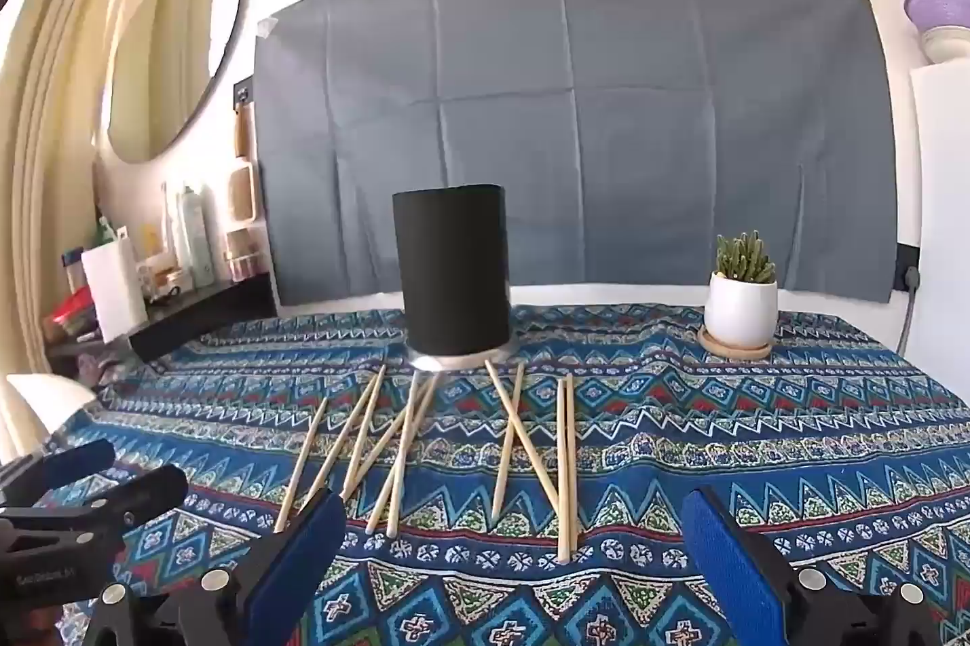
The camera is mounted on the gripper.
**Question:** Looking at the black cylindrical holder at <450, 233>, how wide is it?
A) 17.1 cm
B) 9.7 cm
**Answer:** B)

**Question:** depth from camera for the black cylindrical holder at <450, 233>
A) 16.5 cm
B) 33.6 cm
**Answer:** B)

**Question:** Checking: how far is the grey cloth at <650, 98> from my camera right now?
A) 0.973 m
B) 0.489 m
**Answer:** B)

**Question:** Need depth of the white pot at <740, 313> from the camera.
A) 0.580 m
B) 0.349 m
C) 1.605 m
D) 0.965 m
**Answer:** B)

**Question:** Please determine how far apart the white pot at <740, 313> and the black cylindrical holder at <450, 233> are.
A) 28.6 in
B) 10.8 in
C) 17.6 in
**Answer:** B)

